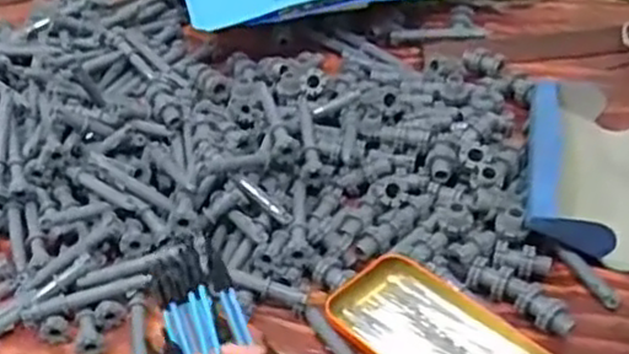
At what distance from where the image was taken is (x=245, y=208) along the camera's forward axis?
607 millimetres

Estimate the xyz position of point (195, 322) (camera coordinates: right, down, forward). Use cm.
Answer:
(-5.2, 6.3, 33.6)

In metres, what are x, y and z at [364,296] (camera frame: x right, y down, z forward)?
(0.035, 0.087, 0.573)

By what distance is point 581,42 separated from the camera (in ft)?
2.682

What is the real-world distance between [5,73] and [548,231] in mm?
526

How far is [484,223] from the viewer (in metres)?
0.601

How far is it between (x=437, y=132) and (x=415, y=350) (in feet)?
0.634

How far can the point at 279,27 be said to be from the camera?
0.830m

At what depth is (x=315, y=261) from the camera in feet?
1.872

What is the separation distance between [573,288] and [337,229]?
0.569 feet

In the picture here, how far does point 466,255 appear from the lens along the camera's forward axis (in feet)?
1.886

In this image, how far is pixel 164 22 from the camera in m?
0.867

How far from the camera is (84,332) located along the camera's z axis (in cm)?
54.4

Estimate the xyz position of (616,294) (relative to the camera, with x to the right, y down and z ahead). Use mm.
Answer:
(210, 84, 572)

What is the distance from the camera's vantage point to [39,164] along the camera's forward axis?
0.635 metres

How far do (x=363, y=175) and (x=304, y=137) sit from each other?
64mm
